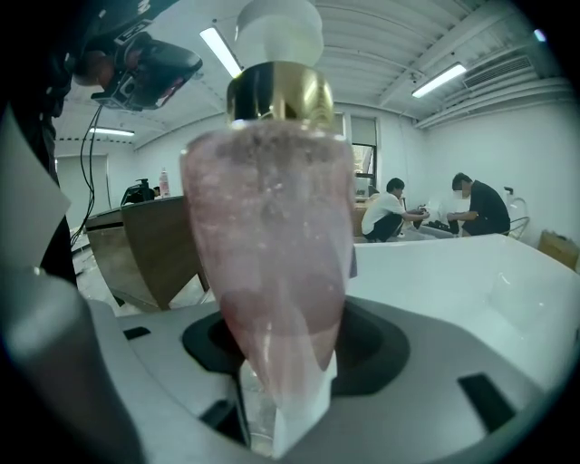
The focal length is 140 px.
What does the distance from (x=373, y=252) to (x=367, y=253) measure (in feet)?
0.074

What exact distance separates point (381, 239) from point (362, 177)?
92.88 inches

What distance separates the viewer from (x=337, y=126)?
8.978 ft

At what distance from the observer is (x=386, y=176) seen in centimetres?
282.6

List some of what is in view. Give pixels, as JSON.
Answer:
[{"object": "pink translucent bottle", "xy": [273, 227]}]

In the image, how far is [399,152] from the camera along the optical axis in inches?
103.15

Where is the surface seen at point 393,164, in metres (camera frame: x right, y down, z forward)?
(2.436, -1.579, 2.721)

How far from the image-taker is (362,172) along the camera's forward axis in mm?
3224

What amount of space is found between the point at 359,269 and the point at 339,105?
378.0 centimetres

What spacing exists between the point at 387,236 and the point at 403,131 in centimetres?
316.7

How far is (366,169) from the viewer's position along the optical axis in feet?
10.458

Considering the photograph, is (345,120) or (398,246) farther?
(345,120)

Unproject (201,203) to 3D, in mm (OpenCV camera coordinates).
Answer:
(-79, -22, 103)

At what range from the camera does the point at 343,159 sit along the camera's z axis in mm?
103

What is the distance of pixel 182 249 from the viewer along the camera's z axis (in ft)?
2.676

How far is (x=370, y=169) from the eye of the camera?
3162 mm

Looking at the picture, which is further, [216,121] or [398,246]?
[216,121]
